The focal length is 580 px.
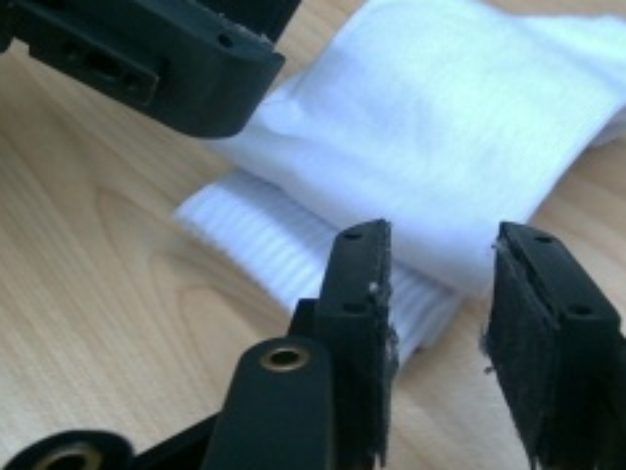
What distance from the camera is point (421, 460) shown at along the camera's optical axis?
0.131 metres

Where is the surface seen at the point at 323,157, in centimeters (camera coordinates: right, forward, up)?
(0.3, 14.1, 1.9)

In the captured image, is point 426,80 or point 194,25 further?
point 426,80

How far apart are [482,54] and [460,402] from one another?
8.9cm

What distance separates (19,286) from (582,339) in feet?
0.496

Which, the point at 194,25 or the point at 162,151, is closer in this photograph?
the point at 194,25

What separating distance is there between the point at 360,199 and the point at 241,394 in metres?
0.065

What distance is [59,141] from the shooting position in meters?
0.198

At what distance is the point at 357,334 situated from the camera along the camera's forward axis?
75mm

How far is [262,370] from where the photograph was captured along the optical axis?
69 millimetres

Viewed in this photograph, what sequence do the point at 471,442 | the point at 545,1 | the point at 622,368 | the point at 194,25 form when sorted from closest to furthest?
the point at 622,368
the point at 194,25
the point at 471,442
the point at 545,1

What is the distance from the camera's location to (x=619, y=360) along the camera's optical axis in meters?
0.068

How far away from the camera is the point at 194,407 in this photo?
0.474 ft

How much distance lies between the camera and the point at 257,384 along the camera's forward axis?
0.220ft

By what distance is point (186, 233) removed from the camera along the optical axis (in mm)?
173

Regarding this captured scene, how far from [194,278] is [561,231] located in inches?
4.17

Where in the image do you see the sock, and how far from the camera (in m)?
[458, 104], 0.136 m

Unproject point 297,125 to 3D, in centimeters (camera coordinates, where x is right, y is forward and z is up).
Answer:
(-0.3, 15.0, 2.8)
